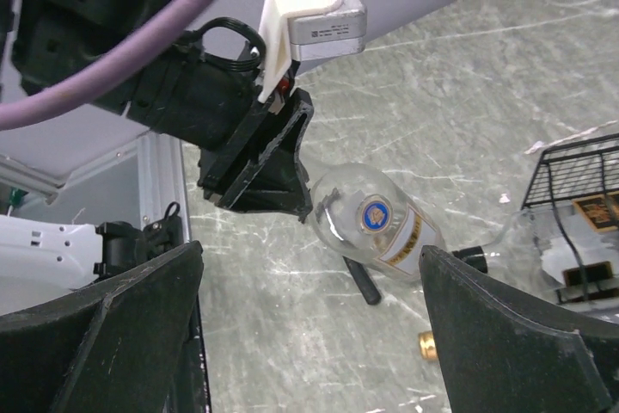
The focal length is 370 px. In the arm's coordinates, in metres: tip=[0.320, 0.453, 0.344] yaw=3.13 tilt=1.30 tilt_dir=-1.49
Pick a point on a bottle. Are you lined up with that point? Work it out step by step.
Bottle: at (368, 221)
Where the gripper would land if it went straight down: (411, 327)
Gap right in the image: about -0.009 m
Gap up in the image: about 0.072 m
Image right, in the arm's axes = (cos(yaw), sin(yaw)) = (cos(3.13), sin(3.13)) = (-1.000, 0.012)
Image up, in the arm's axes = (-sin(yaw), cos(yaw)) = (-0.012, -1.000)
Move = gap right * image right + gap up * image up = -0.009 * (-1.000, 0.012) + 0.072 * (-0.012, -1.000) = (0.008, -0.072) m
Goal = tip + move = (0.320, 0.453) + (0.008, -0.072) = (0.328, 0.381) m
Distance to move = sqrt(0.008^2 + (-0.072)^2) = 0.072 m
Lined up (within 0.02 m)? 0.072 >= 0.02, so no
